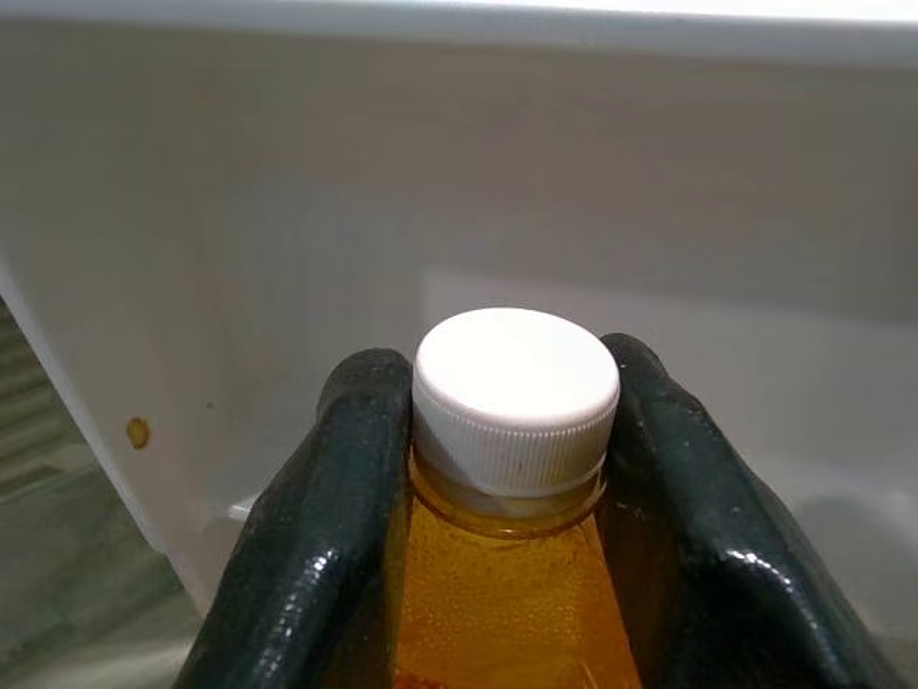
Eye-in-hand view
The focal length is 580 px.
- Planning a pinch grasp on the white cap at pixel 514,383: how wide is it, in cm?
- 2.5 cm
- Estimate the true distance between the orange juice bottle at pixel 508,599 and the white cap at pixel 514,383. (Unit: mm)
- 31 mm
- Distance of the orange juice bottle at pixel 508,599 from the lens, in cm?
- 8.0 cm
